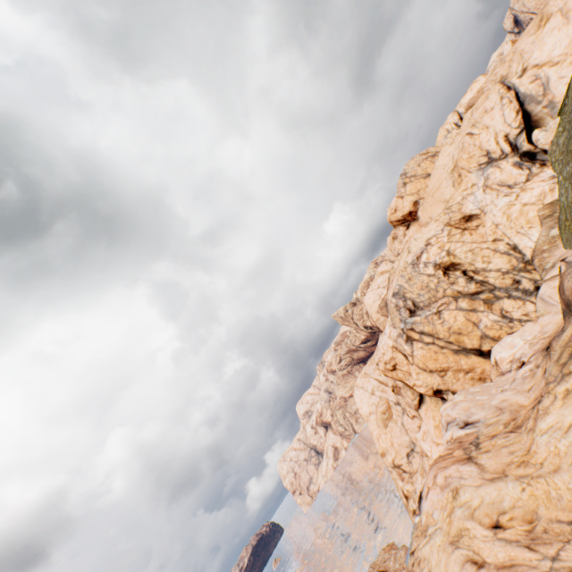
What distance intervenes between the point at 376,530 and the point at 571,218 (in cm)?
6816

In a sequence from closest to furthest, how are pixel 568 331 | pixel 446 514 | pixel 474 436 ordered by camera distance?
pixel 446 514, pixel 568 331, pixel 474 436

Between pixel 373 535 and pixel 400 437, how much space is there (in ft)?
79.9

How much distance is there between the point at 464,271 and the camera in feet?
98.3

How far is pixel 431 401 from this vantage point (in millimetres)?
37812

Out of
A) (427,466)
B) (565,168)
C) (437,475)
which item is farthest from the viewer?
(427,466)

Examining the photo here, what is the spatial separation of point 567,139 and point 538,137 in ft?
28.0

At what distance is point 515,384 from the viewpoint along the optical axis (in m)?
17.0

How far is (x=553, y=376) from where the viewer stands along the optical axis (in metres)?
13.1

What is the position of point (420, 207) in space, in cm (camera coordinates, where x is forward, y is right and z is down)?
(4984, 2344, -1363)

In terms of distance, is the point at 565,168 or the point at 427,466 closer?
the point at 565,168

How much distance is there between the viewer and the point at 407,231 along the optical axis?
52625 mm

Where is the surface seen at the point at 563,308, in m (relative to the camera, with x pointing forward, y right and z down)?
(15.09, 14.65, 1.20)

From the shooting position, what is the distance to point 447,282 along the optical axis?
30.2 metres

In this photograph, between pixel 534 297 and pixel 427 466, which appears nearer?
pixel 534 297

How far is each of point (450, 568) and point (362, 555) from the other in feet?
216

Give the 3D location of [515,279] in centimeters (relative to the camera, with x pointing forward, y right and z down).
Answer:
(2738, 2194, -64)

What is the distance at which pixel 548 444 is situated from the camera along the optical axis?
1161 cm

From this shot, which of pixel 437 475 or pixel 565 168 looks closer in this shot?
pixel 437 475

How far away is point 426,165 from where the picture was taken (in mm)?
51031

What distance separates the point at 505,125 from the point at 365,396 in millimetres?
50727

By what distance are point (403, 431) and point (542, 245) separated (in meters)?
42.1

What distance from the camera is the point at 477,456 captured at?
13805mm
